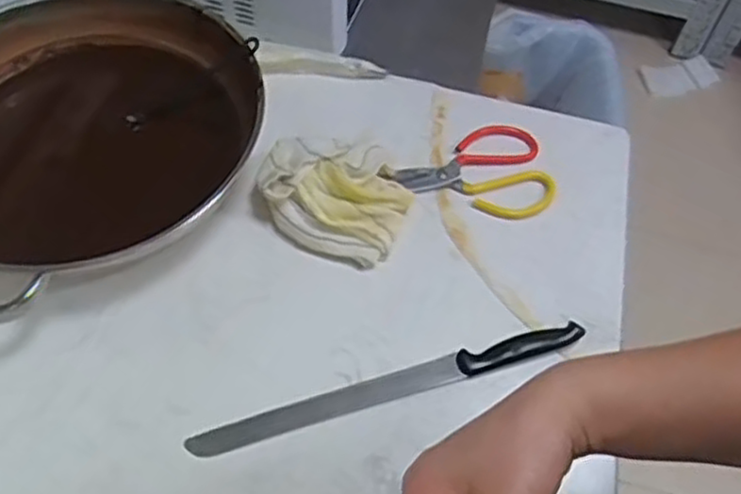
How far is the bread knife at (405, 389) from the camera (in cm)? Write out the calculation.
Edge pixels: (186, 449), (584, 329)
True size across the line of sight ≈ 38.4 cm
Apparent size = √((584 - 186)² + (449 - 329)²) = 416 px
Focal length ≈ 730 px
Depth = focal length × true size / apparent size = 730 × 38.4 / 416 = 67.4 cm
